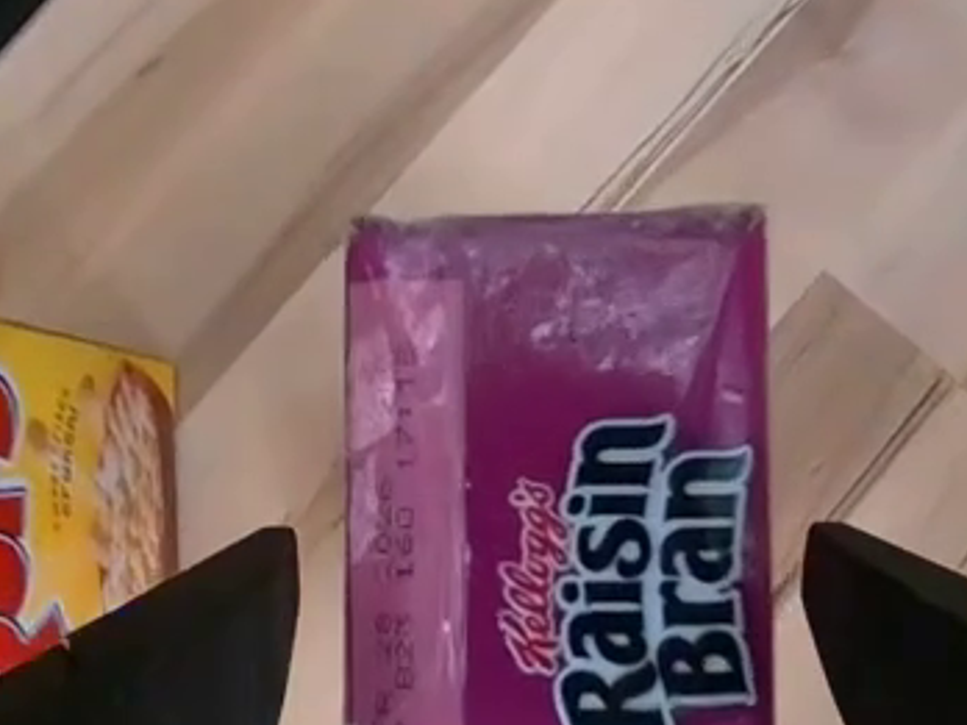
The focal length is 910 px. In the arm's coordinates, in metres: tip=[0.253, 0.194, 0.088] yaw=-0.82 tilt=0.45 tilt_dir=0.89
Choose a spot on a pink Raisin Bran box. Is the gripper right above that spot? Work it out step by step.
Pink Raisin Bran box: at (559, 673)
Spot straight below the gripper: (565, 561)
Gap right in the image ≈ -0.001 m
Gap up in the image ≈ -0.009 m
Image right, in the arm's axes = (cos(yaw), sin(yaw)) = (cos(-0.82), sin(-0.82)) = (0.682, -0.731)
Image up, in the arm's axes = (-sin(yaw), cos(yaw)) = (0.731, 0.682)
Move = gap right × image right + gap up × image up = -0.001 × (0.682, -0.731) + (-0.009) × (0.731, 0.682) = (-0.007, -0.005) m
New position = tip + move = (0.253, 0.194) + (-0.007, -0.005) = (0.246, 0.189) m
Distance to move = √((-0.007)² + (-0.005)²) = 0.009 m
Lined up (within 0.02 m)? 0.009 < 0.02, so yes
